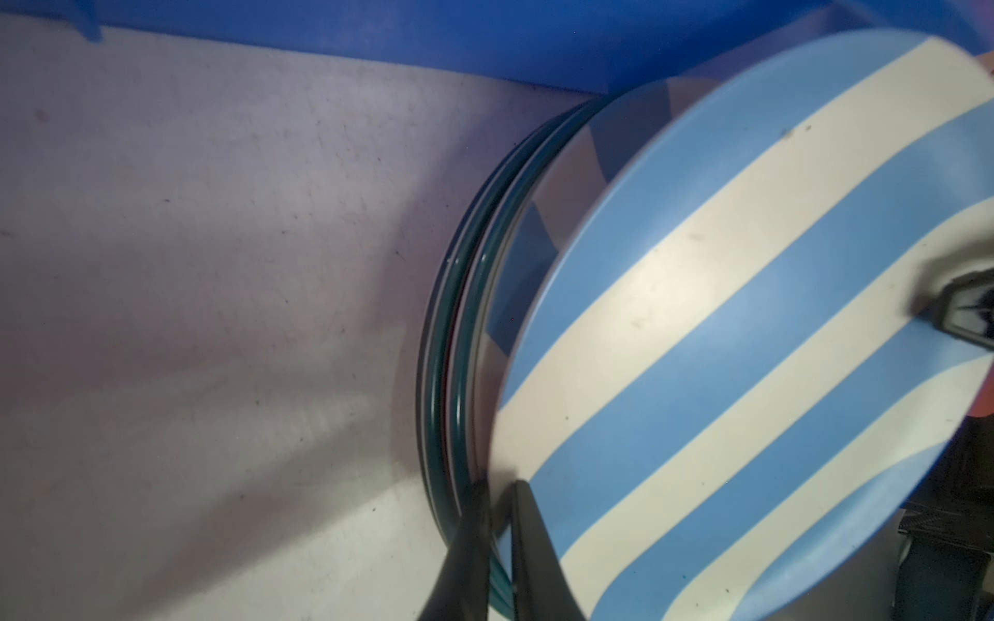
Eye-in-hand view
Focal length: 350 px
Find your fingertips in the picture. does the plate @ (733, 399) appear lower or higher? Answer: higher
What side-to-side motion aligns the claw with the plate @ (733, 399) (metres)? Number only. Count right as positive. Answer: +0.078
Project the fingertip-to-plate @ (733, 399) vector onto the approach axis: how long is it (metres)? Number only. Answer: 0.026
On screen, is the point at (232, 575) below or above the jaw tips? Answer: below
